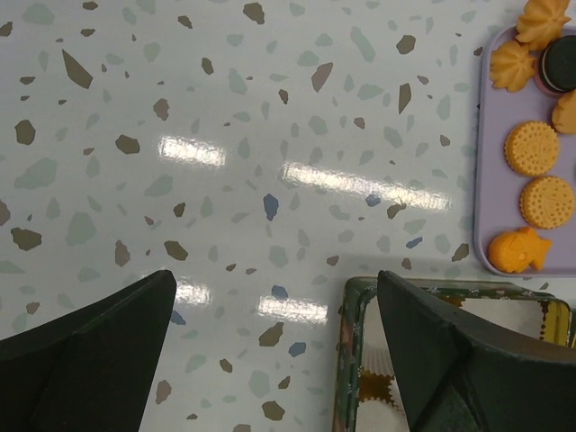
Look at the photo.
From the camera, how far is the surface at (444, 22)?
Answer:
About 30.2cm.
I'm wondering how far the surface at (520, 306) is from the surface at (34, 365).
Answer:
About 33.0cm.
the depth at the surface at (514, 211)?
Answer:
About 31.4cm.
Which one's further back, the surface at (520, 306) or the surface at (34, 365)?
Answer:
The surface at (520, 306).
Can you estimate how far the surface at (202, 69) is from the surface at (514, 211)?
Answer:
About 29.7cm.
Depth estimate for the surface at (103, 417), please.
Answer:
About 9.1cm.
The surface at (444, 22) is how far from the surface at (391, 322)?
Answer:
About 28.7cm.
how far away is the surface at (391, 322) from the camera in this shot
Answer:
About 12.9cm.
